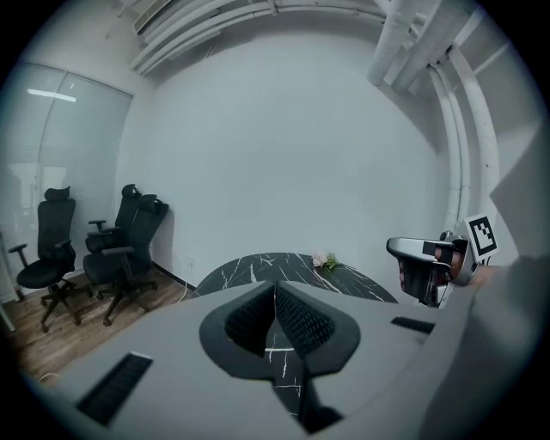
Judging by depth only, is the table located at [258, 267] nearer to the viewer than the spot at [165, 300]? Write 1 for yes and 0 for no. 1
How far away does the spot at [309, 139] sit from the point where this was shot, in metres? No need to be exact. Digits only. 0.73
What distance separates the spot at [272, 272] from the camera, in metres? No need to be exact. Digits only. 0.58
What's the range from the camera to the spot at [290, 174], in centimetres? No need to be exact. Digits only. 79
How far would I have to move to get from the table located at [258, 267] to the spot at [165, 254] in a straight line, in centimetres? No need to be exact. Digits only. 140
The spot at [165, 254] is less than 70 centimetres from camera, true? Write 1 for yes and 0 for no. 0
